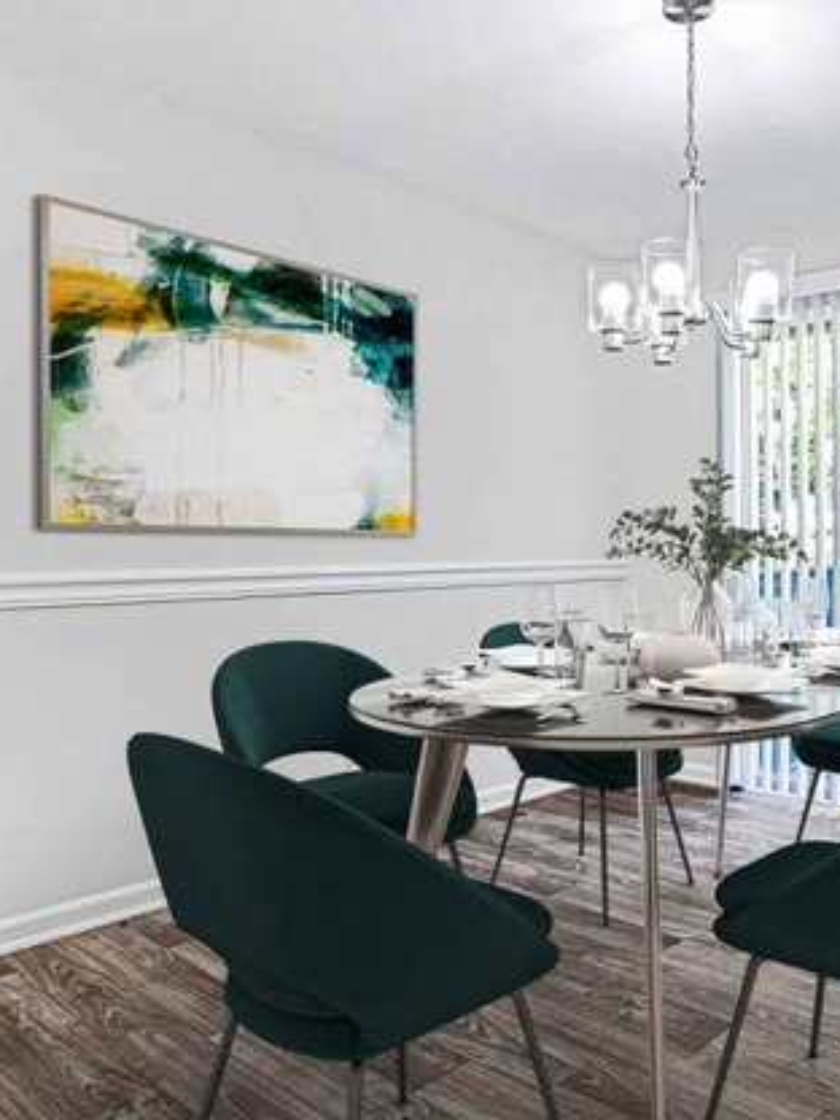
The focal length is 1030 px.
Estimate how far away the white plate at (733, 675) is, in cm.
207.6
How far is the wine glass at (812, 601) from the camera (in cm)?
253.5
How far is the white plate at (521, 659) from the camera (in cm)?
231.1
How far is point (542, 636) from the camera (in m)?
2.109
